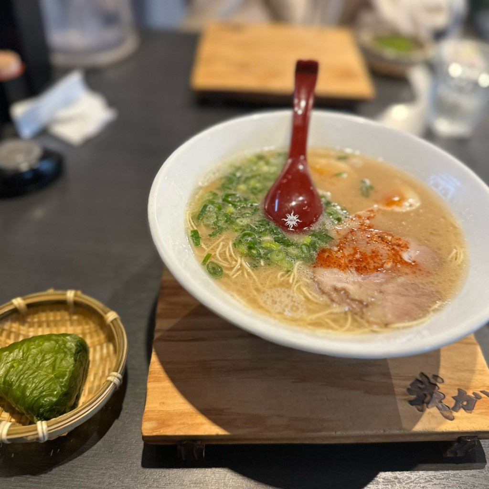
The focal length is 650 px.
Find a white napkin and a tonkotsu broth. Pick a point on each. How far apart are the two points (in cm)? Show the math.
White napkin: pixel (64, 111), depth: about 71.0 cm
Tonkotsu broth: pixel (298, 275), depth: about 45.6 cm
Gap across the image: about 28.8 cm
Depth gap = 71.0 - 45.6 = 25.4 cm
Total distance = sqrt(gap across the image^2 + depth gap^2) = sqrt(28.8^2 + 25.4^2) = 38.4 cm
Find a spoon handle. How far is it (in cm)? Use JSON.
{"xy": [302, 105], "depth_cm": 53.7}
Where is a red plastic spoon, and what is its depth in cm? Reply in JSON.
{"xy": [294, 175], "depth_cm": 51.1}
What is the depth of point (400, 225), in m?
0.50
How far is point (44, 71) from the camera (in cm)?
75.2
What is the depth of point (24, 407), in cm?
41.6
